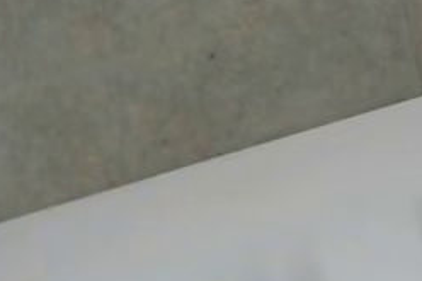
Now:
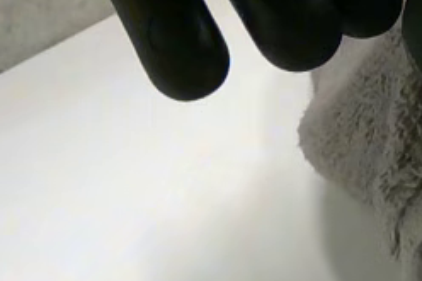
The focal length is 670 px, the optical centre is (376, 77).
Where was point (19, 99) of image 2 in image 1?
[234, 191]
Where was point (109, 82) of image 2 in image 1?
[323, 201]
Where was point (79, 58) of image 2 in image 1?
[294, 163]
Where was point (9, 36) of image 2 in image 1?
[236, 124]
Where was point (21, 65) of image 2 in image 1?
[239, 153]
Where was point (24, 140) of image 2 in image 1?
[236, 240]
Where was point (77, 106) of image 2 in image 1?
[289, 218]
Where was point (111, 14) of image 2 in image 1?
[329, 123]
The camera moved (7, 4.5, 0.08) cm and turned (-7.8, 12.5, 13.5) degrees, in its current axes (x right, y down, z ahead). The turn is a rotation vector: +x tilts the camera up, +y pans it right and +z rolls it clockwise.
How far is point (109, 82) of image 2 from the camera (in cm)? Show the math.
In image 1: (323, 201)
Lens distortion: small
Without the rotation = (323, 201) rotated by (7.8, -12.5, -13.5) degrees = (195, 138)
Parallax in x = 195 − 109 = 86 px
Pixels from centre = 195 − 376 = -181 px
Depth = (focal length × move right − pixels from centre × move ahead) ÷ parallax = (670 × 7 − (-181) × 0.08) ÷ 86 = (4690 − (-14.48)) ÷ 86 = 4704.48 ÷ 86 = 54.7 cm
